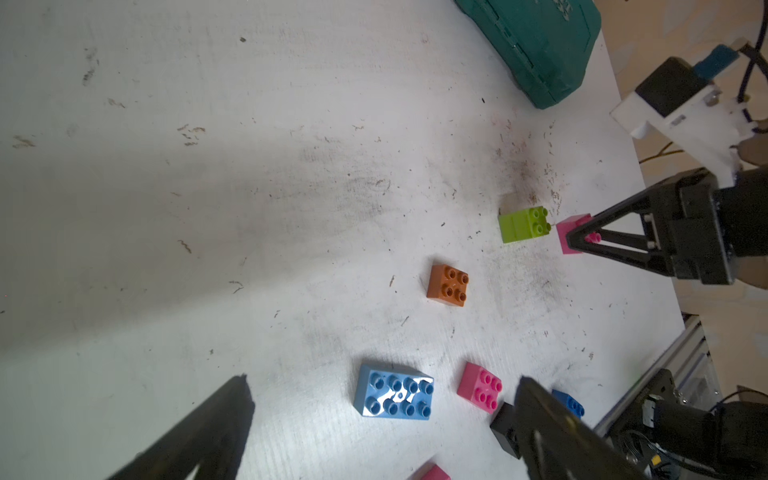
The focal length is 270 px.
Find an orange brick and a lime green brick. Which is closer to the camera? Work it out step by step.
Orange brick: at (449, 281), depth ≈ 25.6 cm
Lime green brick: at (521, 225), depth ≈ 31.0 cm
Compare the depths: 25.6 < 31.0
Closer: orange brick
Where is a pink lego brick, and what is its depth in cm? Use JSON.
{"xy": [481, 385], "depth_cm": 25.6}
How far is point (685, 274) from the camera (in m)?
0.21
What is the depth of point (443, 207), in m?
0.29
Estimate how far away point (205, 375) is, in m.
0.18
